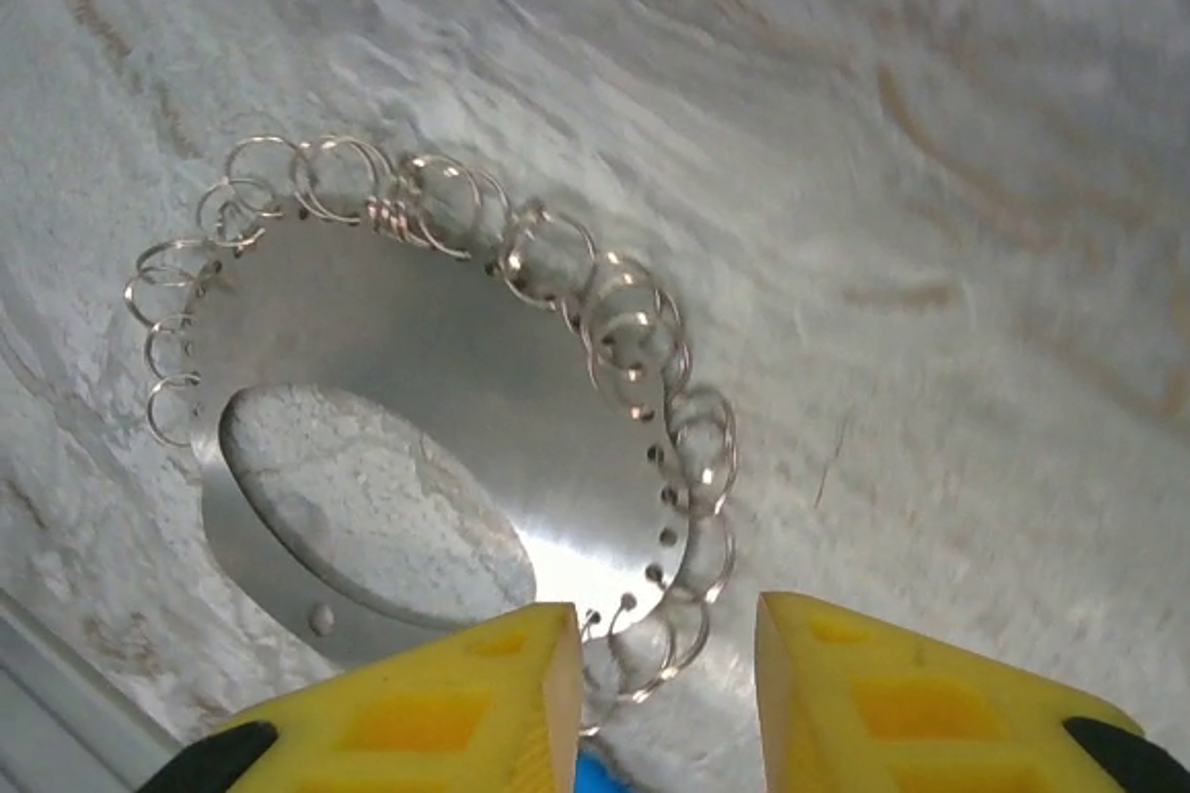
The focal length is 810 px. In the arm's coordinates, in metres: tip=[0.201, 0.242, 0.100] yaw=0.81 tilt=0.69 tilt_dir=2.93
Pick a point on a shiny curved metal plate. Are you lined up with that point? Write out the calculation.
Shiny curved metal plate: pixel (340, 307)
Spot straight below the gripper: (826, 544)
Error right in the picture ≈ -0.133 m
Error up in the picture ≈ 0.063 m
Picture right, in the arm's axes = (cos(yaw), sin(yaw)) = (cos(0.81), sin(0.81)) = (0.689, 0.724)
Picture up, in the arm's axes = (-sin(yaw), cos(yaw)) = (-0.724, 0.689)
Move = error right · picture right + error up · picture up = -0.133 · (0.689, 0.724) + 0.063 · (-0.724, 0.689) = (-0.137, -0.053) m
Goal = tip + move = (0.201, 0.242) + (-0.137, -0.053) = (0.064, 0.189) m
Length of the move = √((-0.137)² + (-0.053)²) = 0.147 m
Lined up (within 0.02 m)? 0.147 ≥ 0.02, so no
